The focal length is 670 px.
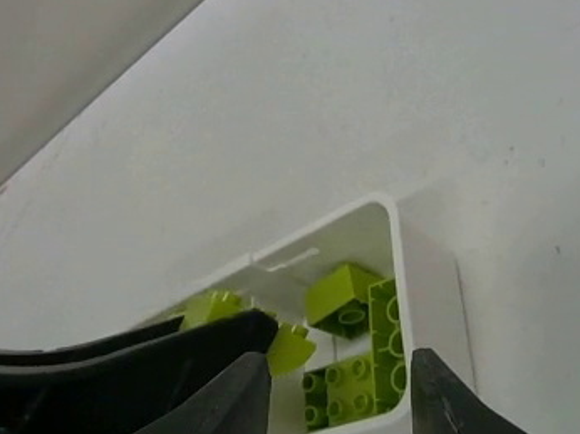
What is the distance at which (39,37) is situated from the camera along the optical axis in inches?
27.28

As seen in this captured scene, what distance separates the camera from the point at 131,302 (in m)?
0.528

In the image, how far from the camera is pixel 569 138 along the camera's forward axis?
0.941 feet

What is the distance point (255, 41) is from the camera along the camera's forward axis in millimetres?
518

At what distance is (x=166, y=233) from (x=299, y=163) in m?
0.146

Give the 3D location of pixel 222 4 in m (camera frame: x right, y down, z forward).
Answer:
(-0.055, -0.177, 0.582)

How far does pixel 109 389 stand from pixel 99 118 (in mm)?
516

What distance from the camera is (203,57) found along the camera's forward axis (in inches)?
22.58

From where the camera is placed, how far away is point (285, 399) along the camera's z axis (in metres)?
0.325

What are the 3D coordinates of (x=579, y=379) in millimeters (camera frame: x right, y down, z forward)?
(113, 63, 245)

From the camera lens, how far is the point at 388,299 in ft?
1.013

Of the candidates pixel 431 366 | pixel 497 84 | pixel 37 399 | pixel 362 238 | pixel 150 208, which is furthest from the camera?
pixel 150 208

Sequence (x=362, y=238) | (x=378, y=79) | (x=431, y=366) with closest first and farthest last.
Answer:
(x=431, y=366) < (x=362, y=238) < (x=378, y=79)

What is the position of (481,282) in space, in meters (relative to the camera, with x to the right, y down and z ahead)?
(0.088, 0.030, 0.294)

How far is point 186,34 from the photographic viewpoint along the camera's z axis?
2.010 ft

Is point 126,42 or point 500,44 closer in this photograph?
point 500,44

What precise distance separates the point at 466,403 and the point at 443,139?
0.255 meters

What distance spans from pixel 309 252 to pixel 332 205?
0.079 m

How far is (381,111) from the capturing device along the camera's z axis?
1.268 feet

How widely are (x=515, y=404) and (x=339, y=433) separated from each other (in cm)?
7.5

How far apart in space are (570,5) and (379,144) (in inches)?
4.78

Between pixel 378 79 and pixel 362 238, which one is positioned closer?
pixel 362 238
